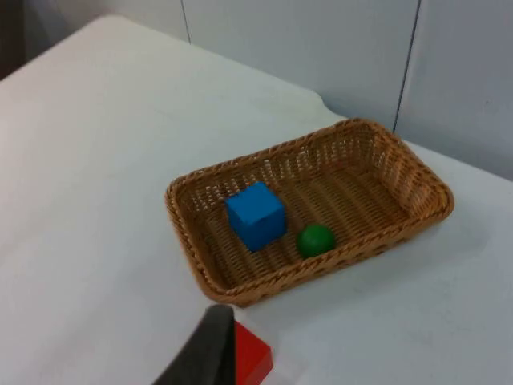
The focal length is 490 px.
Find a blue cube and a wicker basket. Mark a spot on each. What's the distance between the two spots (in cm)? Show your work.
Blue cube: at (255, 210), depth ≈ 55.4 cm
Wicker basket: at (349, 176), depth ≈ 65.5 cm
Gap in the image plane ≈ 13.4 cm
Depth gap = 65.5 - 55.4 = 10.1 cm
Total distance = sqrt(gap in the image plane^2 + depth gap^2) = sqrt(13.4^2 + 10.1^2) = 16.8 cm
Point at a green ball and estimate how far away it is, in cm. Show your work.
Location: (316, 240)
Opposite edges: (297, 245), (332, 233)
Size in pixels = sqrt((332 - 297)^2 + (245 - 233)^2) = 37 px
Physical size ≈ 4.3 cm
Depth = focal length * physical size / size in pixels = 490 * 4.3 / 37 = 56.9 cm
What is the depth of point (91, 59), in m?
0.896
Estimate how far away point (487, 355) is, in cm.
49.7
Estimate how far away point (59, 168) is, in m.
0.721
